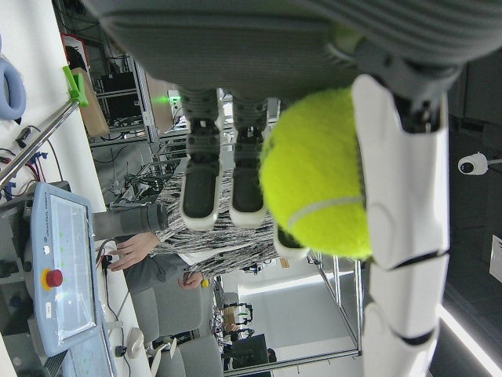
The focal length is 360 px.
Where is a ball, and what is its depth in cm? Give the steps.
Pixel: (318, 173)
Edge pixels: (302, 100), (320, 252)
Size in the image = √((320 - 302)² + (252 - 100)²) = 153 px
Actual size ≈ 4.6 cm
Distance from the camera = focal length × actual size / size in the image = 360 × 4.6 / 153 = 10.8 cm
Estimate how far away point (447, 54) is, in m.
0.061
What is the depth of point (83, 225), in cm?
76.9
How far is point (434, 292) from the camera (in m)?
0.081
